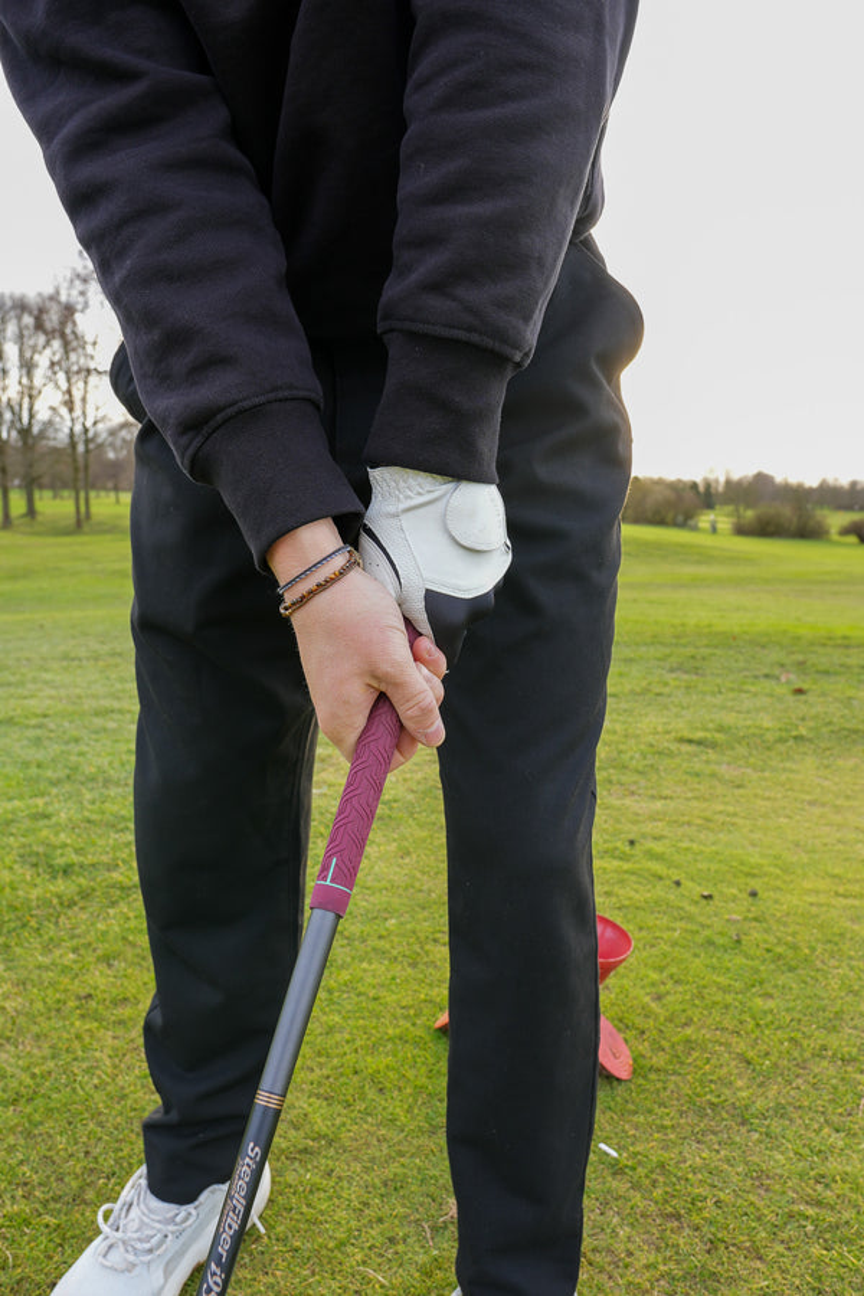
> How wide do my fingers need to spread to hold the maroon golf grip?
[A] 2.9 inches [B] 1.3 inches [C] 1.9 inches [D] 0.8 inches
D
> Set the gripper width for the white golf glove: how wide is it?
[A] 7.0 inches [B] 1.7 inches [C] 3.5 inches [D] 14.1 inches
C
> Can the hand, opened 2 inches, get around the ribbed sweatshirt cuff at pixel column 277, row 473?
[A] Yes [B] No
B
